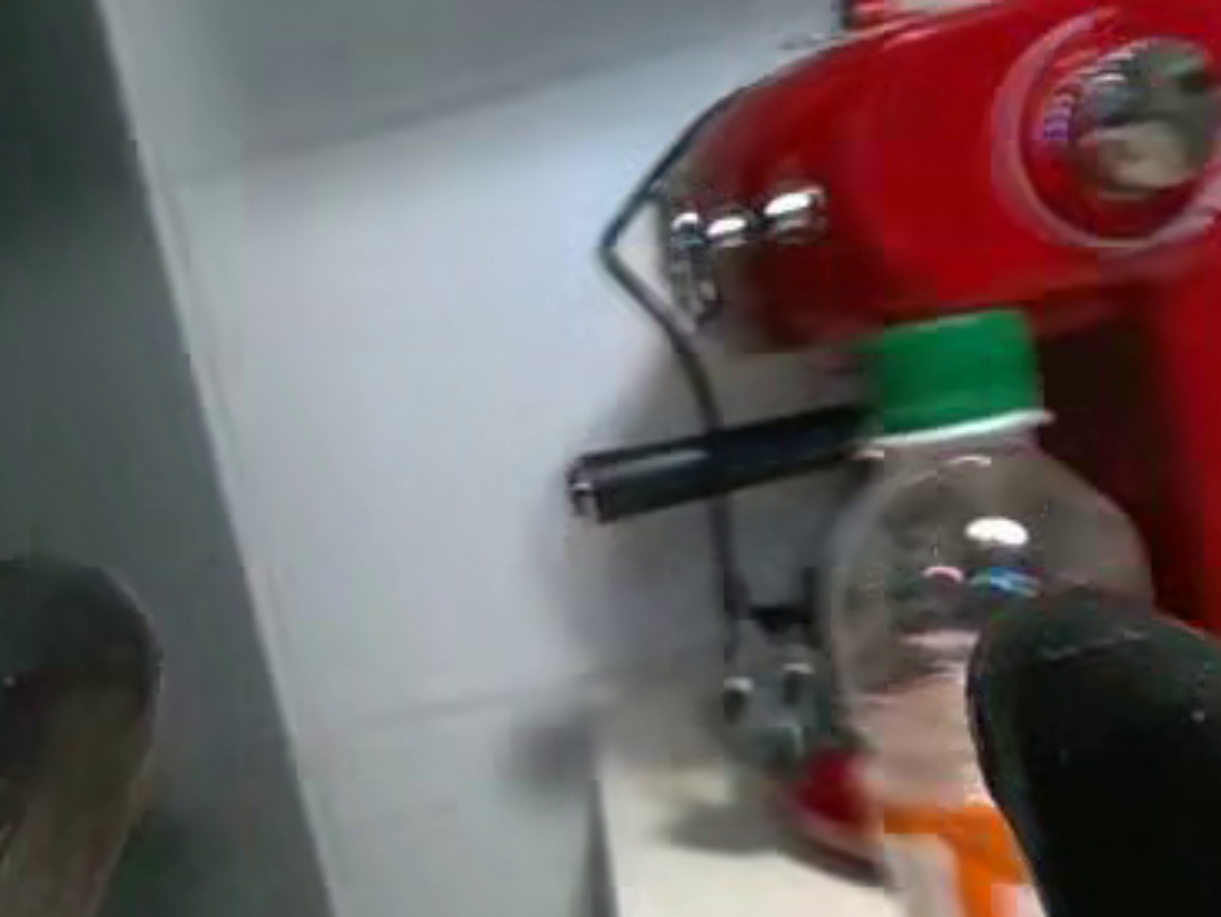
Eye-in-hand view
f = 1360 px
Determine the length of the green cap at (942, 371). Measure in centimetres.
Somewhere around 2.9 cm.

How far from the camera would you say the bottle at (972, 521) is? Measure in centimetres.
The depth is 25.3 cm.

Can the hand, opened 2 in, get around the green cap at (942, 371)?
Yep.

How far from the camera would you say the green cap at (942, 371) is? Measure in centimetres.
Somewhere near 25.4 cm.

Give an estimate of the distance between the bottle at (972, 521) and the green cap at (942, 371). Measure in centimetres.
Roughly 2.9 cm in a straight line.

